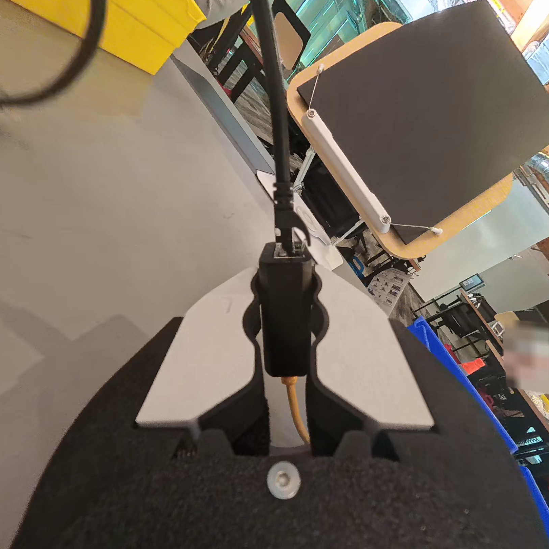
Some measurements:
Which is nearer to us in this shot, the point at (x=244, y=217) or the point at (x=47, y=461)? Reply in plain English.
Answer:
Going with the point at (x=47, y=461).
How far apart, point to point, are the switch at pixel (x=287, y=317) and the point at (x=58, y=62)? Reply in plain English.
Answer:
Roughly 329 mm in a straight line.
The switch at pixel (x=287, y=317) and the point at (x=125, y=294): which is further from the camera? Reply in plain English.
Answer:
The point at (x=125, y=294) is the farther one.
Quick one: how much further out is the point at (x=58, y=62) than the point at (x=147, y=418)? Reply in plain English.
Answer:
I'd say 208 mm.
distance camera the point at (x=258, y=27)
Reply in plain English.
Answer:
Close to 88 mm.
what depth is the point at (x=59, y=205) at
Reply in plain English.
Answer:
Roughly 182 mm from the viewpoint.
